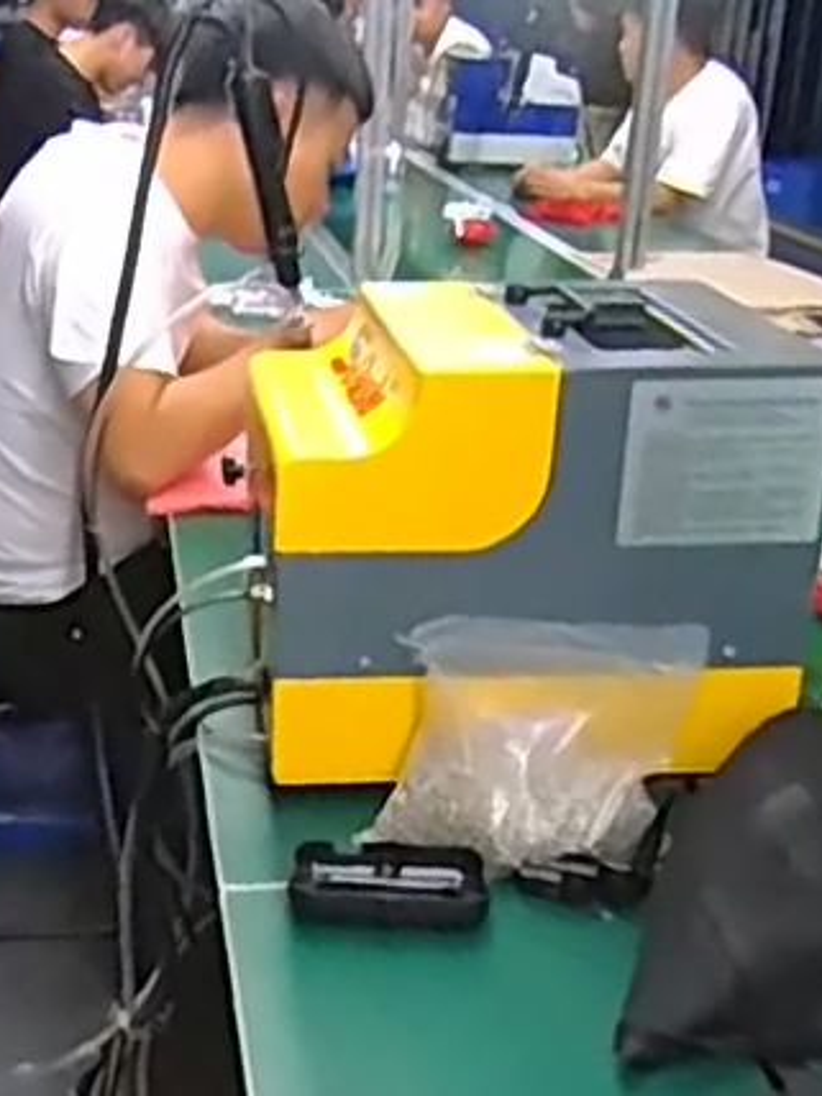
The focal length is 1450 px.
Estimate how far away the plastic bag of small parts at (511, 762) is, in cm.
84.6
